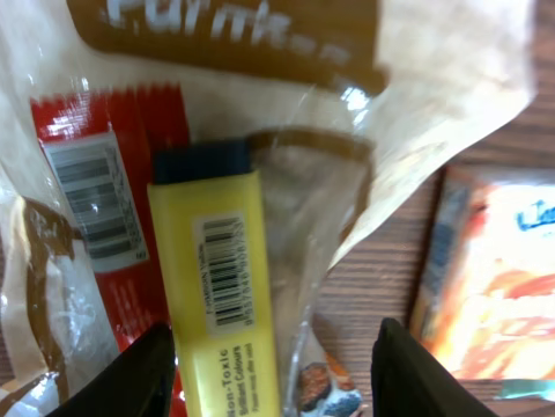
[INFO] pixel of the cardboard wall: not in the image
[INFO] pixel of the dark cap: [201, 162]
